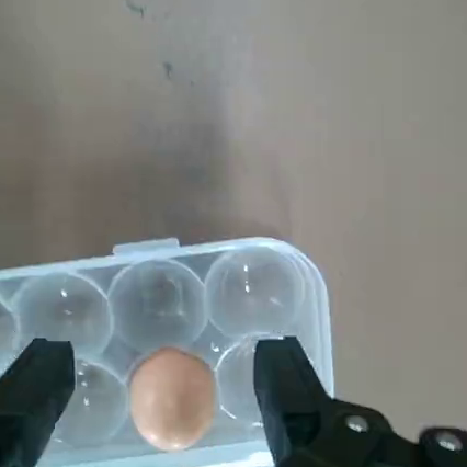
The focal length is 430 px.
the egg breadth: 4 cm
